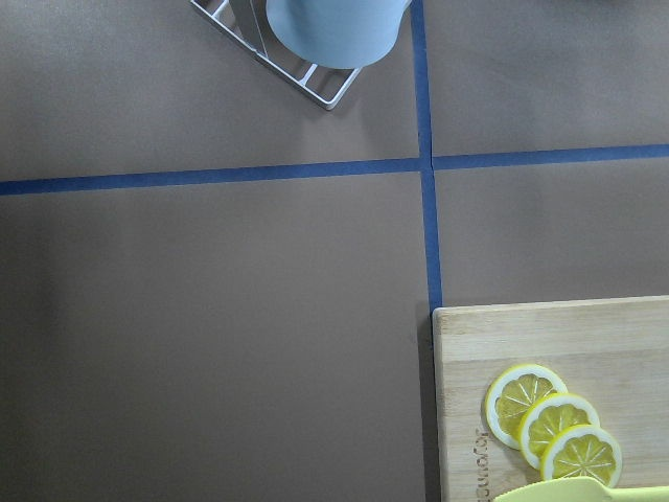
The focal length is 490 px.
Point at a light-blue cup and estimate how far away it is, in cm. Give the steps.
Position in the image: (332, 33)
Opposite edges: (275, 34), (397, 34)
Span in pixels = 397 − 275 = 122 px
Physical span ≈ 6.5 cm
Distance from the camera = focal length × physical span / span in pixels = 490 × 6.5 / 122 = 26.1 cm
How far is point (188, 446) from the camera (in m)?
0.35
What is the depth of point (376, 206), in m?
0.36
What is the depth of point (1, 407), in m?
0.35
